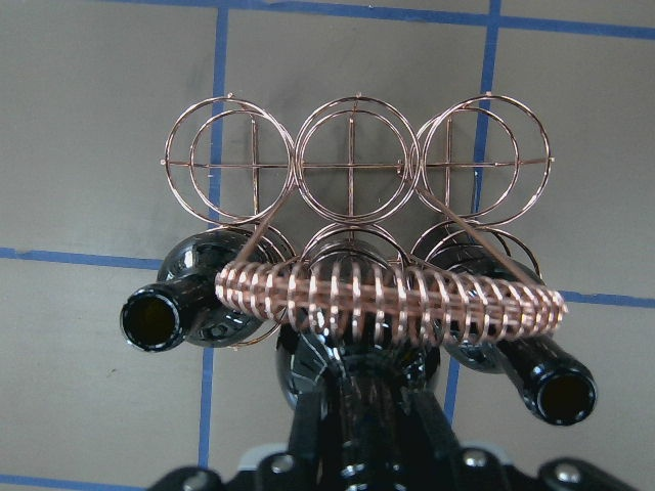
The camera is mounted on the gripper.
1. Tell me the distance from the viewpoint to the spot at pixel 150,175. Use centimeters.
43.8 centimeters
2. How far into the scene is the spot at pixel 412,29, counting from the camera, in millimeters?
413 millimeters
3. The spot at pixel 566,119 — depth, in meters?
0.420 meters
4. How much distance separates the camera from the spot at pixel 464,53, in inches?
16.3 inches
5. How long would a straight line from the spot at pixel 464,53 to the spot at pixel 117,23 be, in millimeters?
308 millimeters
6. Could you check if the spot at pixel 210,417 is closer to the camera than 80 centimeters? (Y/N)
Y
